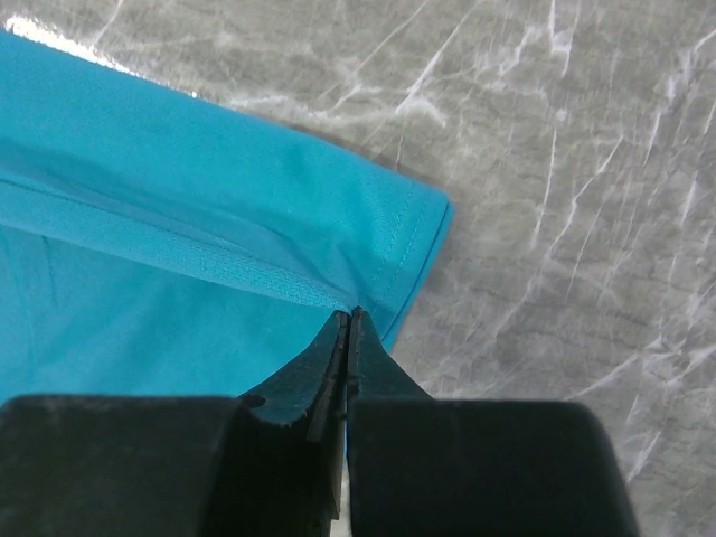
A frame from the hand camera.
**What's the z-distance of the teal cloth at pixel (145,224) from the camera (centimetres)? Tell me briefly.**
Roughly 19.2cm from the viewpoint.

**what depth is the point at (462,115) at
I need it in centimetres. Tell me briefly.**
About 20.1cm from the camera.

**does the point at (620,391) sit closer to the lens than the point at (158,110) does
Yes or no?**
no

**Of the point at (141,219) and the point at (651,337), is the latter farther from the camera? Yes or no?**
yes

**Need depth of the point at (519,78) from the camera. I need it in centimetres. Tell me briefly.**
Looks like 20.0cm.

**Distance of the point at (159,327) from the lens (centimetres)? Tell me briefly.**
20.8cm from the camera.

